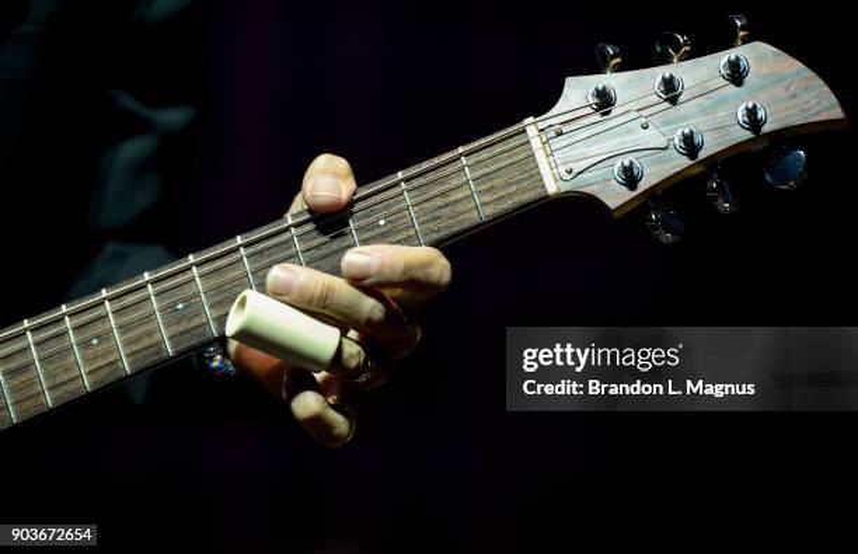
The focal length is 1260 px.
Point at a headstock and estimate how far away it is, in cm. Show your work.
Pixel: (680, 119)
Edges: (551, 153), (823, 83)
Size in the image = √((823 − 551)² + (153 − 83)²) = 281 px
True size ≈ 14.3 cm
Depth = focal length × true size / size in the image = 1260 × 14.3 / 281 = 64.1 cm
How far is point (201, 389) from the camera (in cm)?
81.5
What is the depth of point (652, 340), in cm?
89.5
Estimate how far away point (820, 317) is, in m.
0.920
